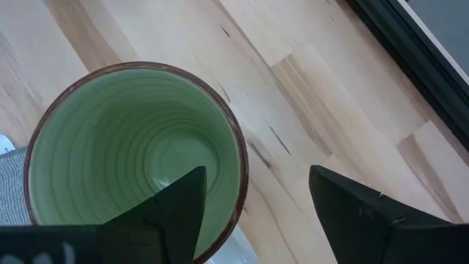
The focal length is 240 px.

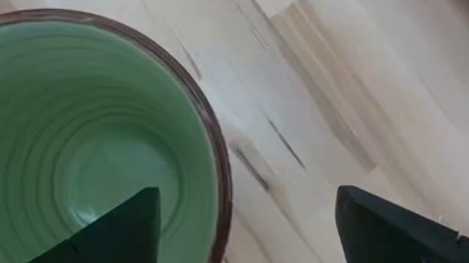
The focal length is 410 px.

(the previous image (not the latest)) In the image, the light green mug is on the left.
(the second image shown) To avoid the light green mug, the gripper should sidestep right.
